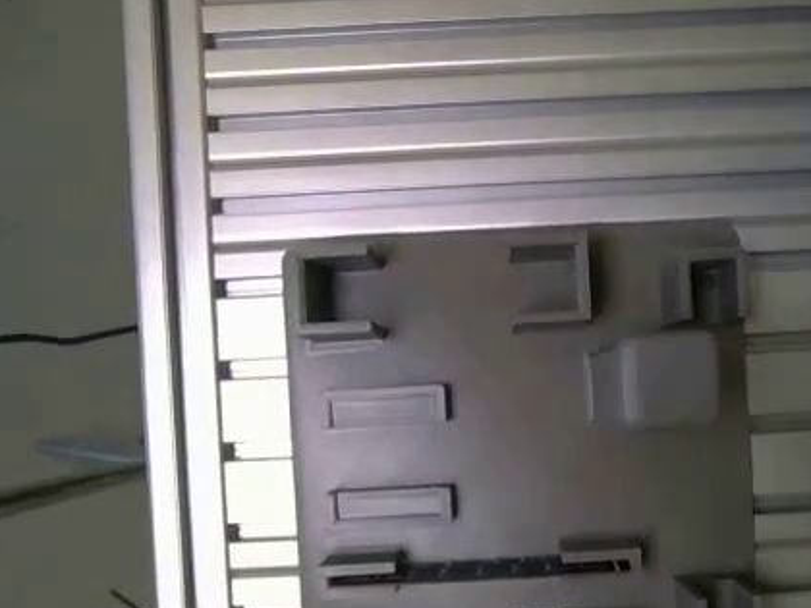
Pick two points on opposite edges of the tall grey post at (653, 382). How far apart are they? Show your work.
True size ≈ 2.7 cm
Edge pixels: (649, 336), (657, 428)
Size in the image = √((657 - 649)² + (428 - 336)²) = 92 px
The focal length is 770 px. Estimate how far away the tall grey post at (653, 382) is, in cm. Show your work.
Depth = focal length × true size / size in the image = 770 × 2.7 / 92 = 22.6 cm
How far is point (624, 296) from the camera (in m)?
0.361
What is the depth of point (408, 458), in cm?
35.9
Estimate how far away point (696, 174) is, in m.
0.365
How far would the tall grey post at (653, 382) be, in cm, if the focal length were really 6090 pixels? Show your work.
Depth = focal length × true size / size in the image = 6090 × 2.7 / 92 = 178.7 cm
